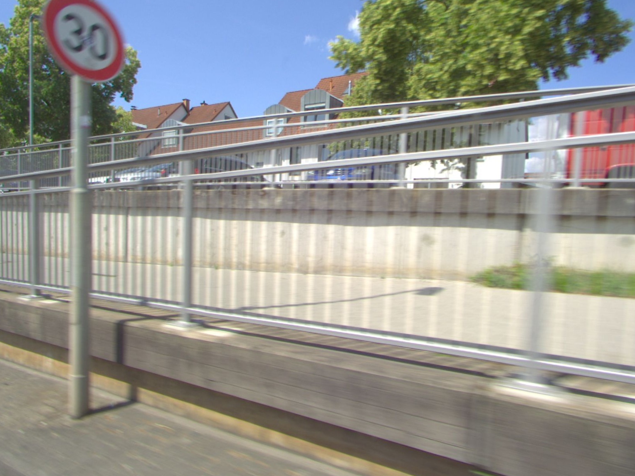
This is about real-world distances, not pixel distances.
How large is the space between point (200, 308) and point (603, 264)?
5017 mm

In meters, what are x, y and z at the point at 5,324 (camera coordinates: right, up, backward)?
(-3.40, -0.91, -4.48)

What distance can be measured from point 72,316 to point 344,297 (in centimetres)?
277

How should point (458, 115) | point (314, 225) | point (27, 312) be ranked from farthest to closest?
point (314, 225) → point (27, 312) → point (458, 115)

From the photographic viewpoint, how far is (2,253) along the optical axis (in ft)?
16.1

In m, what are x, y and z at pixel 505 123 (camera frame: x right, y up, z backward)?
(0.90, 0.52, -1.94)

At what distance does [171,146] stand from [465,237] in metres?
6.29

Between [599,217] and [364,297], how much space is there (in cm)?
326

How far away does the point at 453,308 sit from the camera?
166 inches

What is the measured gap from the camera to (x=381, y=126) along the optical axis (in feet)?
7.32

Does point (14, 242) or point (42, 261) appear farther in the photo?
point (14, 242)

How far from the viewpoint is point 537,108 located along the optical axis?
184 centimetres

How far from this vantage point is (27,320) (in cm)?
418

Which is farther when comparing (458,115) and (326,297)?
(326,297)

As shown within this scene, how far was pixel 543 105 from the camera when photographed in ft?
5.98

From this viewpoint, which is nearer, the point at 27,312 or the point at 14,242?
the point at 27,312

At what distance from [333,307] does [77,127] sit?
107 inches

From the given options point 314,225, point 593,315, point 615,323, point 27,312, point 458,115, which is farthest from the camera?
point 314,225

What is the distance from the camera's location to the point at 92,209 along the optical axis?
10.6ft

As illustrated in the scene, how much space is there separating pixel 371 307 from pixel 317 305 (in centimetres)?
67

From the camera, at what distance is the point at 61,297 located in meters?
4.56

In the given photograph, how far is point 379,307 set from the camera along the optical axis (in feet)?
14.0

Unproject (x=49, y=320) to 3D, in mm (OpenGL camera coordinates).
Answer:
(-2603, -769, -3987)
